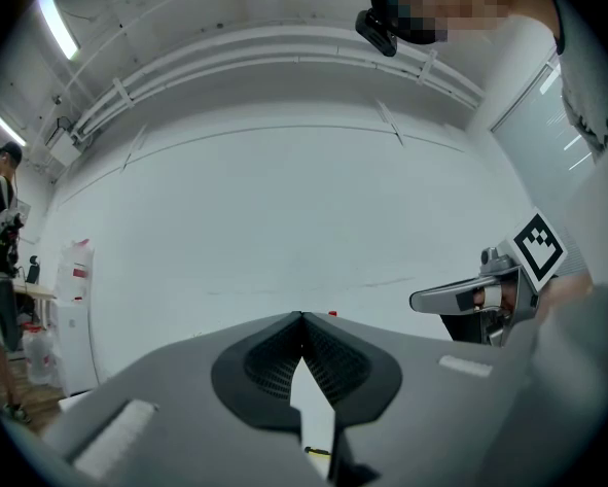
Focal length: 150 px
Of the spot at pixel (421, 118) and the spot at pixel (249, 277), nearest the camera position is the spot at pixel (249, 277).
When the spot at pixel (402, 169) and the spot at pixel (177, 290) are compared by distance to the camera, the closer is the spot at pixel (177, 290).
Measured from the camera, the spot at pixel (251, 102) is 106.3 centimetres away.
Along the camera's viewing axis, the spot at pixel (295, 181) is 80.0 centimetres out.
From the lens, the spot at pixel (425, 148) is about 96.9 centimetres away.
